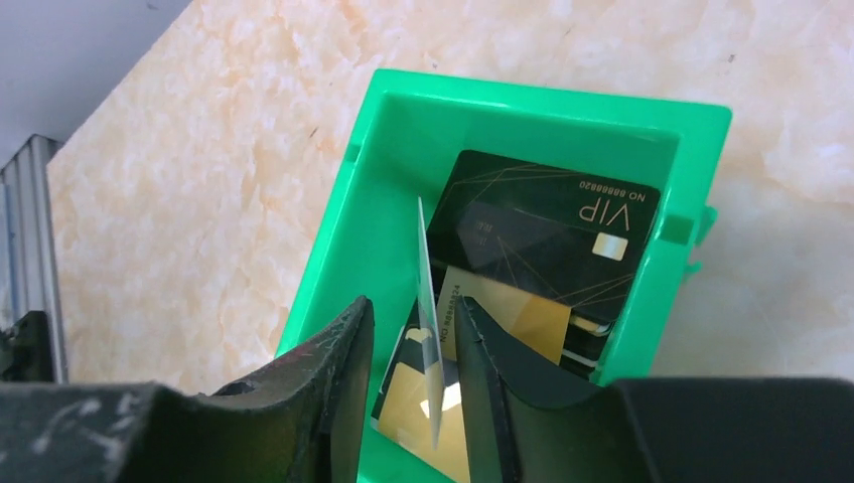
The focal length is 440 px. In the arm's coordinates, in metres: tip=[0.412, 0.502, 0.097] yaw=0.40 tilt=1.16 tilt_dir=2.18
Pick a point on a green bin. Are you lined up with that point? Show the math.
Green bin: pixel (648, 141)
Where the gripper would land if it went straight down: (482, 319)
Offset right in the image ≈ 0.076 m
Offset up in the image ≈ 0.043 m
Image right, in the arm's axes = (cos(yaw), sin(yaw)) = (cos(0.40), sin(0.40)) = (0.921, 0.389)
Image up, in the arm's axes = (-sin(yaw), cos(yaw)) = (-0.389, 0.921)
Move = offset right × image right + offset up × image up = 0.076 × (0.921, 0.389) + 0.043 × (-0.389, 0.921) = (0.053, 0.069) m
New position = tip + move = (0.412, 0.502) + (0.053, 0.069) = (0.465, 0.571) m
Distance to move = √(0.053² + 0.069²) = 0.087 m
Lined up (within 0.02 m)? 0.087 ≥ 0.02, so no
